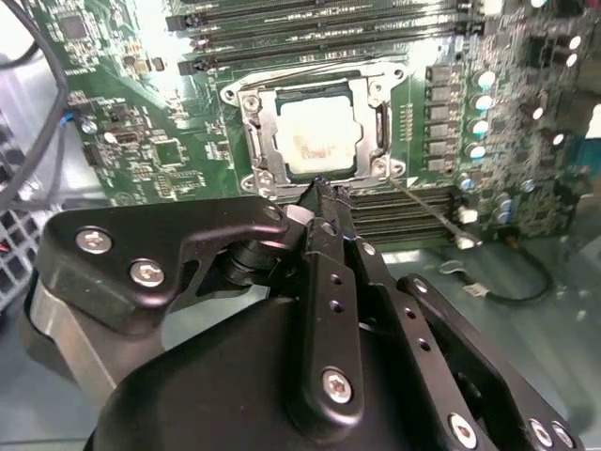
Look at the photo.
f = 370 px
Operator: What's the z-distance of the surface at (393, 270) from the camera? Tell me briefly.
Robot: From the lens, the surface at (393, 270) is about 25.5 centimeters away.
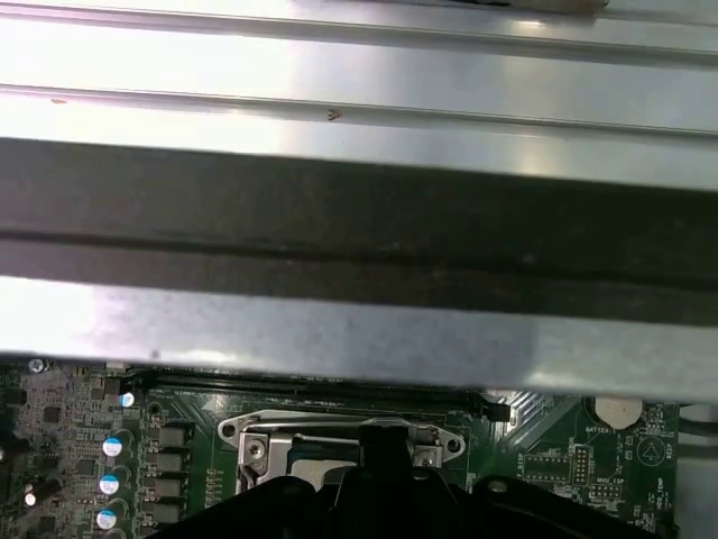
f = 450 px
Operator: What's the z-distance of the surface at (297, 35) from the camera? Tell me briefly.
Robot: From the lens, the surface at (297, 35) is about 21.7 centimeters away.
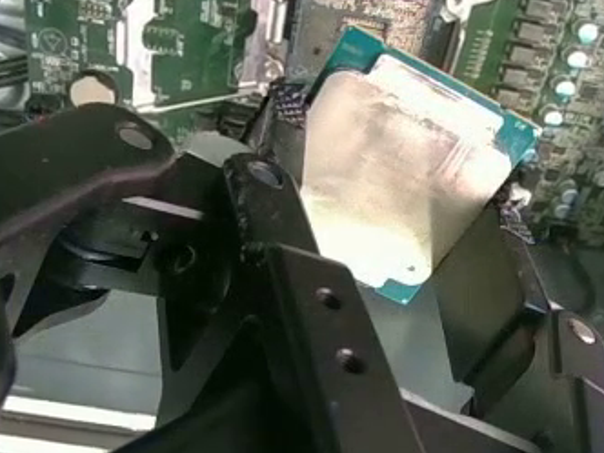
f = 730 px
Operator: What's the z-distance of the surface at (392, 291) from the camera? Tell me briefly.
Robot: From the lens, the surface at (392, 291) is about 16.2 centimeters away.
